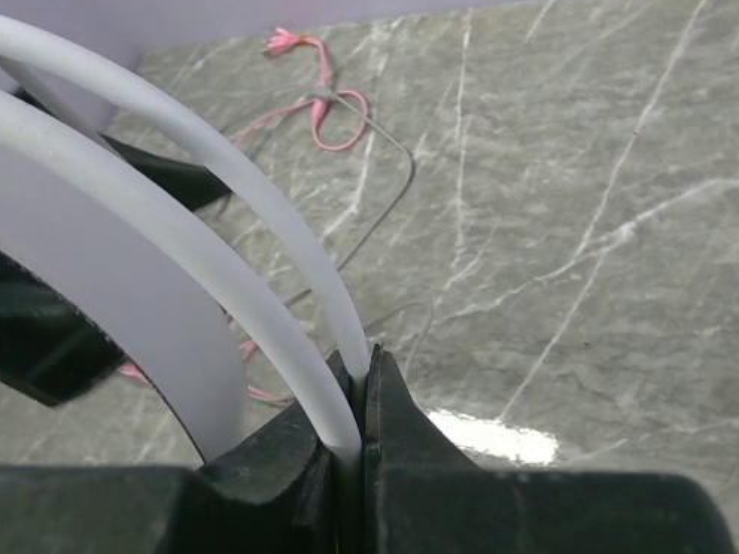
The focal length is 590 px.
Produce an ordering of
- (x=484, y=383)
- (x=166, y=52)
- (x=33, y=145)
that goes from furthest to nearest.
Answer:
1. (x=166, y=52)
2. (x=484, y=383)
3. (x=33, y=145)

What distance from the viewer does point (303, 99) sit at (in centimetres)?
71.5

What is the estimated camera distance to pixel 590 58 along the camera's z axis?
1.839ft

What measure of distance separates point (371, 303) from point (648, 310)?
23.8cm

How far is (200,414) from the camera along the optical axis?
115 millimetres

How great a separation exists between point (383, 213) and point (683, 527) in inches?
22.16

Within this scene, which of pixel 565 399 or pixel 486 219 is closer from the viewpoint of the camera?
pixel 565 399

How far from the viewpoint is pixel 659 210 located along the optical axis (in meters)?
0.470

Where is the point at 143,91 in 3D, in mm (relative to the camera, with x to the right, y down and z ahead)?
(-38, -31, 99)

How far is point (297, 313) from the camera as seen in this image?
58.0 centimetres

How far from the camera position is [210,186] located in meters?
0.333

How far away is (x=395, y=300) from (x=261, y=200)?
439 mm

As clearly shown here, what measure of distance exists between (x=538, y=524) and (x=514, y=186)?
0.530m

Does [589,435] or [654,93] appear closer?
[589,435]

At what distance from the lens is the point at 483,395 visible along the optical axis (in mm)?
469

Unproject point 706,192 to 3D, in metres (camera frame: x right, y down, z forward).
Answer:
(0.269, -0.067, 0.460)

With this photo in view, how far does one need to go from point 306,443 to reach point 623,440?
0.387 m

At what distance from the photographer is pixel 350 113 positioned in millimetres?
669

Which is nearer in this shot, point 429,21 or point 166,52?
point 429,21

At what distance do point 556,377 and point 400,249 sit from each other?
0.633ft

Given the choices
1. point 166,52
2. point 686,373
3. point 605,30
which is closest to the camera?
point 686,373

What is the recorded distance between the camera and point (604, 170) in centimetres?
50.6

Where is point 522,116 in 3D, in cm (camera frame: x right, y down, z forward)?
(14.8, -15.5, 56.7)
